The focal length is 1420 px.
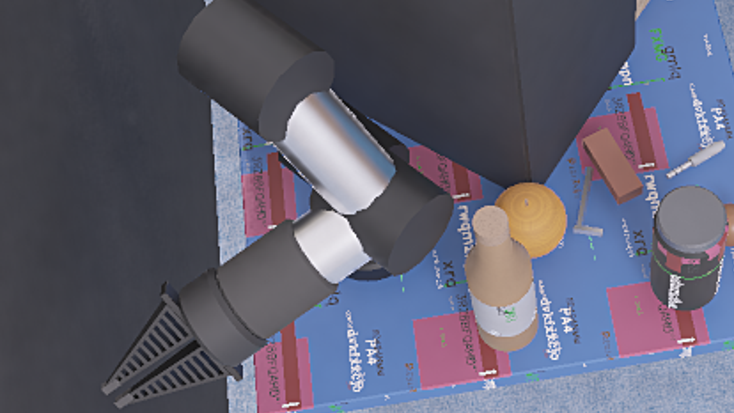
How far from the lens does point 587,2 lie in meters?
1.295

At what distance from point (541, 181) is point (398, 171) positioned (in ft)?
1.033

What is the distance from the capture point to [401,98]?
4.666ft

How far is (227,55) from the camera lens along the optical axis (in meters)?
1.068

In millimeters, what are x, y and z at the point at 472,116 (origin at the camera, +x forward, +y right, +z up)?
(1354, 100, 86)

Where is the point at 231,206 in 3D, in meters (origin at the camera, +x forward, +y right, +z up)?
(2.472, -0.232, 0.001)

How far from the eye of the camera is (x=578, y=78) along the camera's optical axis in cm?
138.4

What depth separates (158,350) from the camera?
3.988 feet

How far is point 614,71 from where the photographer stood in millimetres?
1482

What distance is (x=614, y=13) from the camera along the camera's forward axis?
1383mm

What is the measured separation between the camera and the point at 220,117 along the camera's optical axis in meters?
2.554

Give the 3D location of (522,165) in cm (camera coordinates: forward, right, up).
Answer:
(138.2, 15.1, 4.0)

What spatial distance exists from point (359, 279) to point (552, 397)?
0.888 m

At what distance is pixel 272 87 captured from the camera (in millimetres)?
1050
